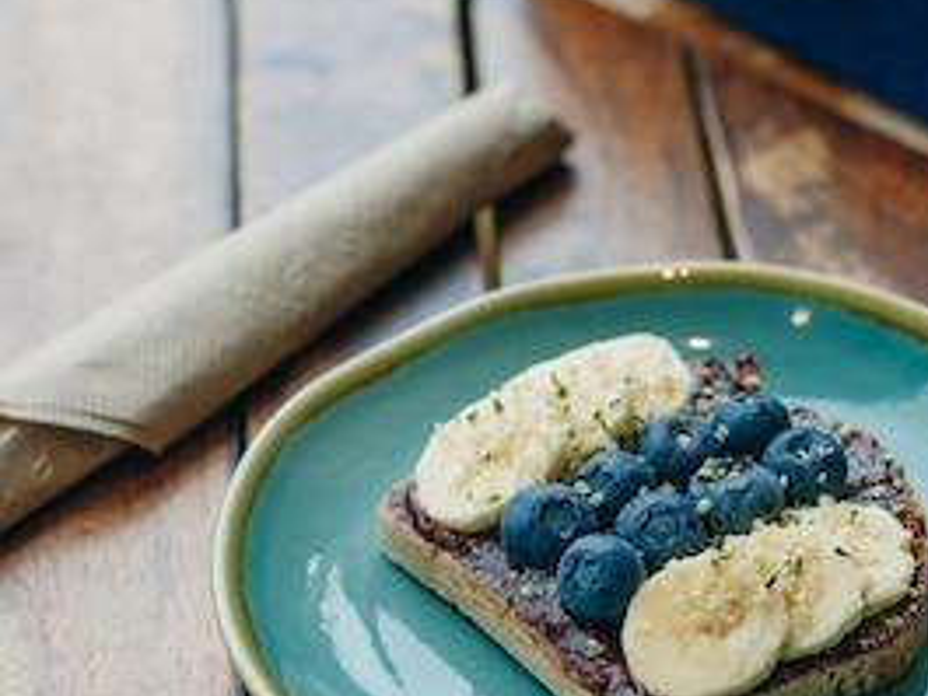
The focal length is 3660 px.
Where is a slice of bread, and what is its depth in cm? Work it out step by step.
Pixel: (604, 652)
Edge pixels: (393, 561), (926, 617)
Apparent span = √((926 - 393)² + (617 - 561)²) = 536 px
Real span ≈ 11.3 cm
Distance from the camera = focal length · real span / apparent span = 3660 · 11.3 / 536 = 77.2 cm
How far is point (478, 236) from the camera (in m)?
0.941
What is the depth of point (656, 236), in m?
0.940
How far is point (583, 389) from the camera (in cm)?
82.6
